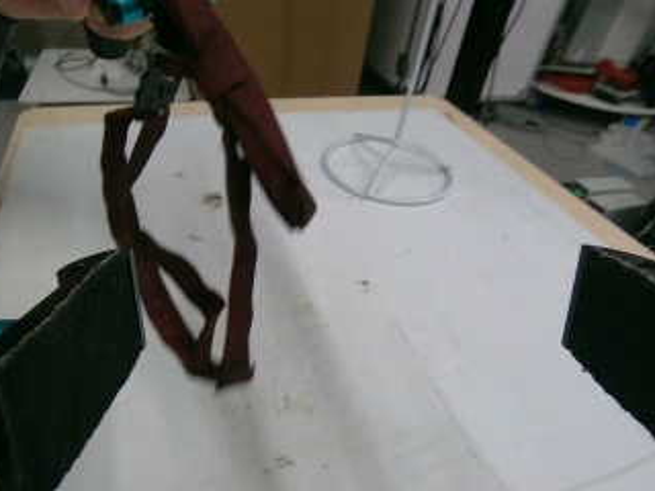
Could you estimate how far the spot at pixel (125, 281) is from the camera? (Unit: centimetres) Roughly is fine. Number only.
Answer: 8
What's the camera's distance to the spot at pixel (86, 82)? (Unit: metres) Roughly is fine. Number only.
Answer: 2.32
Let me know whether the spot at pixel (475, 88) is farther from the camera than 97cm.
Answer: Yes
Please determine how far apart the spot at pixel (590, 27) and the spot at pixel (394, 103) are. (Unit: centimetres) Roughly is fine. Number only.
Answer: 272
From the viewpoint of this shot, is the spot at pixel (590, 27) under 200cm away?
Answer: No
